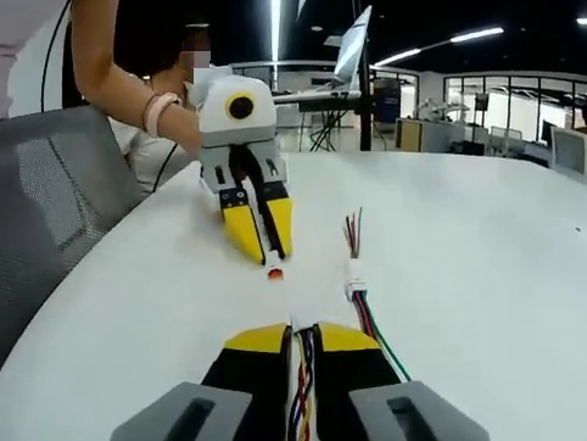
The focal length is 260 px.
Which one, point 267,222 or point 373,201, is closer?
point 267,222

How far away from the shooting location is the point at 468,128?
4276 millimetres

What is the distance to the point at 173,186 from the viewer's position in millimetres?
392

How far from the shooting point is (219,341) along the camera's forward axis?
12.2 centimetres

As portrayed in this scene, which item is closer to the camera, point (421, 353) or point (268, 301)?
point (421, 353)

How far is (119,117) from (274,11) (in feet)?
13.126

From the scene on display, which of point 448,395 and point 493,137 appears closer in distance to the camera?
point 448,395

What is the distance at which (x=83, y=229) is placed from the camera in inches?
8.28

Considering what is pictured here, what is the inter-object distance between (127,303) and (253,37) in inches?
210.62

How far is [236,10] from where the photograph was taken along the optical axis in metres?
2.954

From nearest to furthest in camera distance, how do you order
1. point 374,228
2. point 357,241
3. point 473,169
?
point 357,241 → point 374,228 → point 473,169

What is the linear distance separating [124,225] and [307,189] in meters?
0.242

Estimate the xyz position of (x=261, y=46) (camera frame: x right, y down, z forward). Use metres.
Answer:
(-0.686, -3.624, 4.471)

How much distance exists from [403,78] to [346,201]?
6.386m

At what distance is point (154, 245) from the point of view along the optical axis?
214 mm

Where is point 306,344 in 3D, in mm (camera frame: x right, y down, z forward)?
(6, 64, 121)

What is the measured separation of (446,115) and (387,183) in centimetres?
575.0

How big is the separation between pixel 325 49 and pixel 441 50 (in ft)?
8.727

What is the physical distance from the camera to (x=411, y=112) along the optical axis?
17.271 ft

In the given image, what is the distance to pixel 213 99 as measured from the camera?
205mm

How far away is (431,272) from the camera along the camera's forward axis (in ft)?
0.553

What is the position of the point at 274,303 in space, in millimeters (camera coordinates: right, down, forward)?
(-11, 51, 150)

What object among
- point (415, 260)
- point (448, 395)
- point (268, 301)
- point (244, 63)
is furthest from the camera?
point (244, 63)
